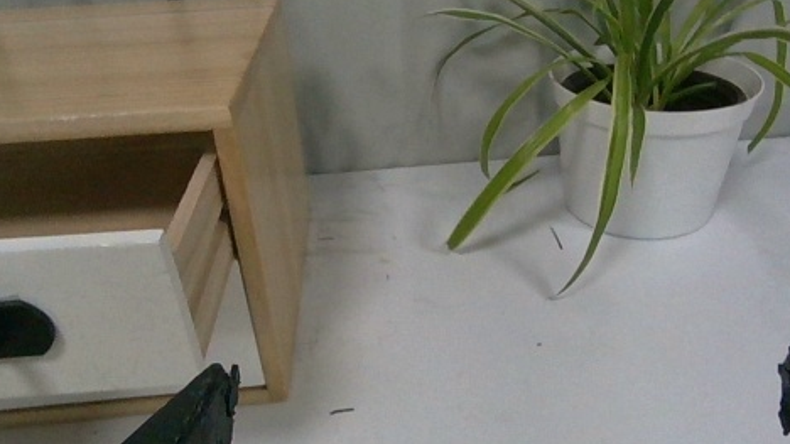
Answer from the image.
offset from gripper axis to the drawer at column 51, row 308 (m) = left by 0.159, down by 0.097
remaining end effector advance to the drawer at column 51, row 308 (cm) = 13.8
